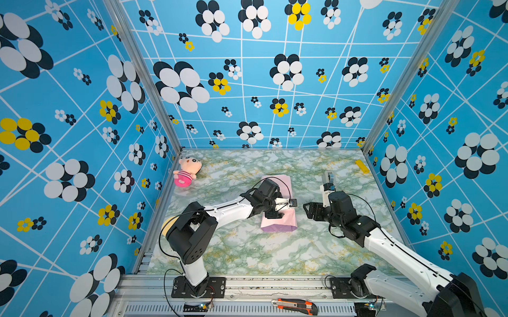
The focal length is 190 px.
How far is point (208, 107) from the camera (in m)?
1.046
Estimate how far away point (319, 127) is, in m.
1.144
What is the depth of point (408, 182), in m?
0.920
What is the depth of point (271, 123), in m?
1.128
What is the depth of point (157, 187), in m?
1.041
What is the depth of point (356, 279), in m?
0.662
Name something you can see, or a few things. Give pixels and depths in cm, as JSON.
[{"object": "pink plush doll toy", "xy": [189, 167], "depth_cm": 105.6}, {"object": "yellow tape piece", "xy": [364, 168], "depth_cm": 111.6}]
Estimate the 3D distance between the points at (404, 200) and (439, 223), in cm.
19.8
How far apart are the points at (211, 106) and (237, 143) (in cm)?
28.9
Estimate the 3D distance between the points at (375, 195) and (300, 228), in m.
0.461
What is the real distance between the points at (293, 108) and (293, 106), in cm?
1.4
